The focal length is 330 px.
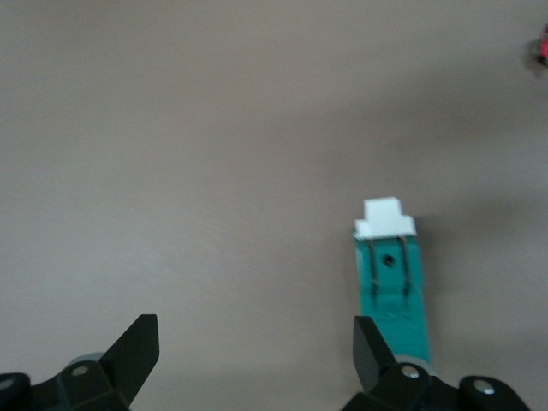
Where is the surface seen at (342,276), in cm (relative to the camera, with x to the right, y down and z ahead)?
(5.5, 5.6, 27.8)

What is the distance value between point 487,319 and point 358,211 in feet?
0.414

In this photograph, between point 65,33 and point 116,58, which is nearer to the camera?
point 116,58

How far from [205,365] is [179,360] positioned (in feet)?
0.081

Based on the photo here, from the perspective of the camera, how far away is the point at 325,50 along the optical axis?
0.332m

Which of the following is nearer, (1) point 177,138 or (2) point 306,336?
(2) point 306,336

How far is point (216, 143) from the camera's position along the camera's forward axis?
333 mm

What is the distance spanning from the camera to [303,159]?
1.015ft

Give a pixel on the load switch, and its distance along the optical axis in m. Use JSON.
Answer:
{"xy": [390, 287], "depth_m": 0.225}

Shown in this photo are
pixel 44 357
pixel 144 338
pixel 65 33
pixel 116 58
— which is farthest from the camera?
pixel 65 33

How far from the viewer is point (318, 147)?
0.309 metres

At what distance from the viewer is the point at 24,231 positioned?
1.180 ft

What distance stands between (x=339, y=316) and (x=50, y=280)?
0.956 ft

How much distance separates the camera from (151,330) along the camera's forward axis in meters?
0.143

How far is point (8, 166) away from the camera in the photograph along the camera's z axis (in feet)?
1.270

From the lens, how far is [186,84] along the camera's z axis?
1.177 feet

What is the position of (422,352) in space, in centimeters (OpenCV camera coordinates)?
(10.0, 9.8, 22.5)

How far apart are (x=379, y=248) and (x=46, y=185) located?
36.1cm
